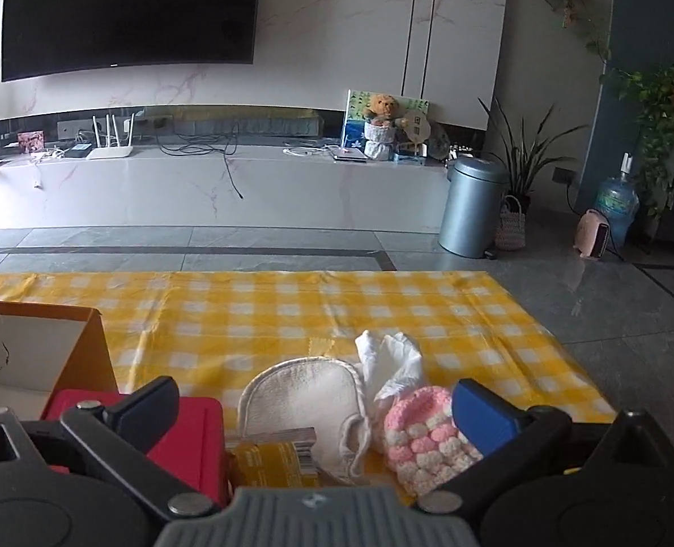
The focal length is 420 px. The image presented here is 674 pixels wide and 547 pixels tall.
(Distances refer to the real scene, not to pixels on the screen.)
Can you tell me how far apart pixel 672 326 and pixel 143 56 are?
8.480 feet

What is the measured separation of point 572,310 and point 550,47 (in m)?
1.435

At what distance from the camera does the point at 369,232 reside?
1889 mm

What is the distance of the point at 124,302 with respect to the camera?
20.73 inches

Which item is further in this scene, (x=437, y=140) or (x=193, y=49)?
(x=437, y=140)

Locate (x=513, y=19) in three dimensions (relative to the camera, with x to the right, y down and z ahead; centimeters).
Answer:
(92.2, -130.9, 177.1)

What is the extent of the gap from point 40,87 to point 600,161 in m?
3.122

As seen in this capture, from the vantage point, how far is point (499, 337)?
0.563m

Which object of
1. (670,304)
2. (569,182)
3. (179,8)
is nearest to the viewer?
(179,8)

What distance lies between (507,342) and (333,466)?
0.334 metres

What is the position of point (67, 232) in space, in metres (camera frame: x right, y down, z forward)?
(-1.174, -0.185, 1.585)

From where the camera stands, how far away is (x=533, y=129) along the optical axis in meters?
2.075

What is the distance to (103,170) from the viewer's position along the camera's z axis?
1540 millimetres

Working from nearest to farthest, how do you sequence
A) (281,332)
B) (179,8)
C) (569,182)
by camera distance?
(281,332)
(179,8)
(569,182)

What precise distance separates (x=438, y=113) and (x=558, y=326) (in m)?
1.162

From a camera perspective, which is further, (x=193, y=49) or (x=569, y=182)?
(x=569, y=182)

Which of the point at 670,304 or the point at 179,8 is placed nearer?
the point at 179,8

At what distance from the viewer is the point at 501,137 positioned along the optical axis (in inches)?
80.97

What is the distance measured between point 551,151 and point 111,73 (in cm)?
232.3

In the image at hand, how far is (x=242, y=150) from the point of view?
5.722 feet

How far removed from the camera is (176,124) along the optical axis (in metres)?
1.765

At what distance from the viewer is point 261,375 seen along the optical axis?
1.396 ft

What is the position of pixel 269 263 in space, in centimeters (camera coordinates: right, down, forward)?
(-24.3, -3.5, 153.3)
